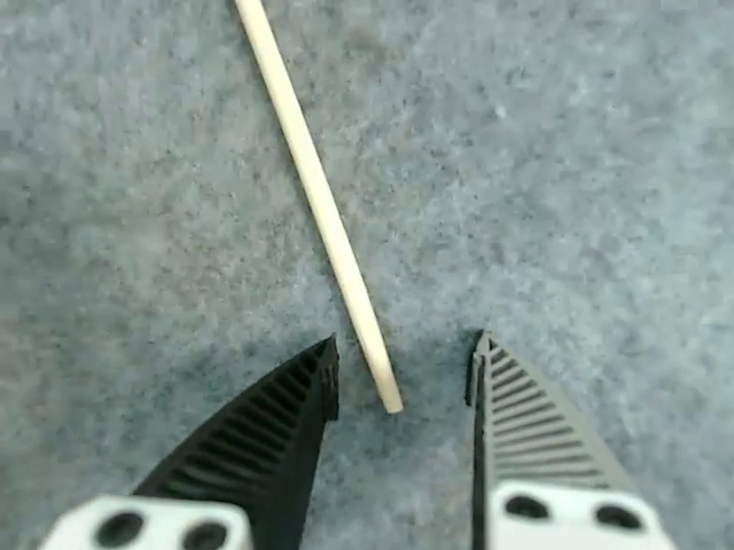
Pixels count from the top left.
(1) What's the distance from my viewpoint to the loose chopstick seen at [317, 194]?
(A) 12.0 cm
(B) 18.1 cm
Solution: A
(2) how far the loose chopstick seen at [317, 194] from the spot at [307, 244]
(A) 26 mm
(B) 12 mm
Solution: B
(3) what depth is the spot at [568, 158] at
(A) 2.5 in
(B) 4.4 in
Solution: B
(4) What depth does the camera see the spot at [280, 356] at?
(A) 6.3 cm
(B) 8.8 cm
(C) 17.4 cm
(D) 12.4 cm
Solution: D
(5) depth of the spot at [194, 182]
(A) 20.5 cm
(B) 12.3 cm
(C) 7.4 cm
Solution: B
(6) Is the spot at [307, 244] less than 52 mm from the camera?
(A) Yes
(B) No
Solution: B
